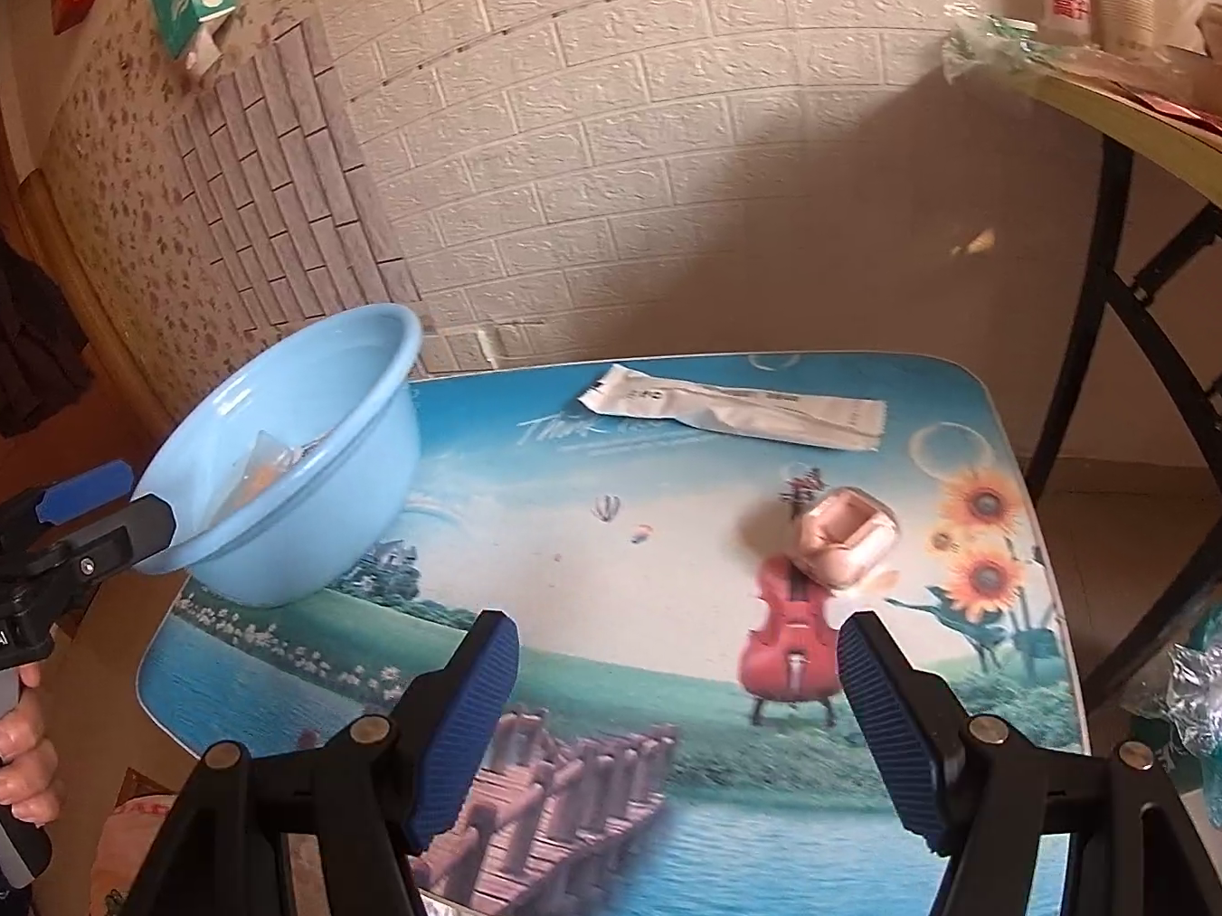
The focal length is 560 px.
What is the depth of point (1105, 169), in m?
0.41
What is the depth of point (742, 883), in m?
0.15
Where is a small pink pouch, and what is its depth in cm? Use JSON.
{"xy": [844, 538], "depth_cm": 23.0}
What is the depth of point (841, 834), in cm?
15.9
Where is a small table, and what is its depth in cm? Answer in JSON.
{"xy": [586, 864], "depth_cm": 16.4}
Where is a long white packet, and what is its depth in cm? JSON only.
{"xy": [731, 407], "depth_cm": 31.6}
